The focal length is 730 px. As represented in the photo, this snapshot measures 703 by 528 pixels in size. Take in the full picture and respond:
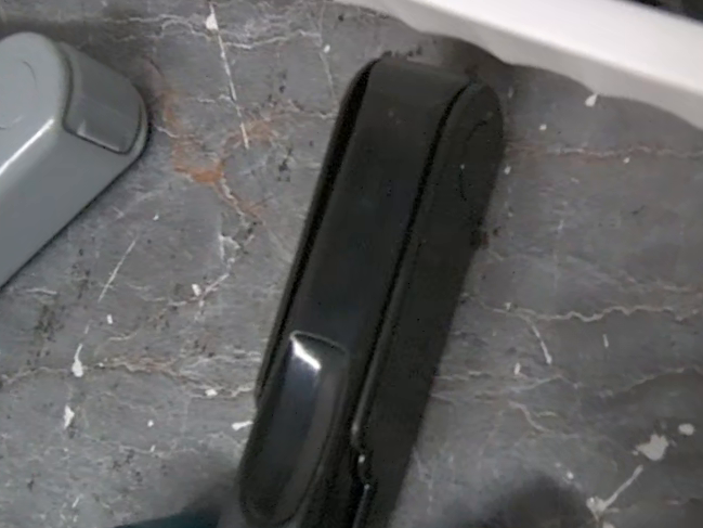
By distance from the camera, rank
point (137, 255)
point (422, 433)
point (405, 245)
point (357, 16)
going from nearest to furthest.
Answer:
point (405, 245)
point (422, 433)
point (357, 16)
point (137, 255)

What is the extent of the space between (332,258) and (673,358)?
0.075 m

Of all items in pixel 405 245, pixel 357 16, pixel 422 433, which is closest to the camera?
pixel 405 245

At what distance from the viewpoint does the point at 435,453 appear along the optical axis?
170mm

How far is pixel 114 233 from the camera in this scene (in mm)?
222

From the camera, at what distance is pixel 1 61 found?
0.208 m

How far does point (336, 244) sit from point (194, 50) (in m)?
0.090

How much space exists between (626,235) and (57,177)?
5.58 inches

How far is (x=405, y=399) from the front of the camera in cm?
15.9

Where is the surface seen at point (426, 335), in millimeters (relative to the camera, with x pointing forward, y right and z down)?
(160, 17, 15)

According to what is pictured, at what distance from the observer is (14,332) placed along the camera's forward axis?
0.764 feet

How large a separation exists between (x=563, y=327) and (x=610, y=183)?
0.033 m

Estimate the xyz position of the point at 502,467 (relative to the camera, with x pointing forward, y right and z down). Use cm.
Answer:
(16.2, 3.5, 4.4)

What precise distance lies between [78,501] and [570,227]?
0.145 m

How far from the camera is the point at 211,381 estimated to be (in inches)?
7.93

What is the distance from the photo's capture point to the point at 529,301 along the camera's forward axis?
164 mm

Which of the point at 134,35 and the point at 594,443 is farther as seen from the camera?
the point at 134,35

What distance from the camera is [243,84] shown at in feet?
0.686

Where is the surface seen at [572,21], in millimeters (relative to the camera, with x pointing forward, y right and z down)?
(93, 29, -30)

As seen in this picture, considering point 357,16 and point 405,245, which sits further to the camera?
point 357,16

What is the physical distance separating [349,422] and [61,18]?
15.4 cm

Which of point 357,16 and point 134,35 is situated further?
point 134,35

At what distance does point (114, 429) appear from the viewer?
213 millimetres
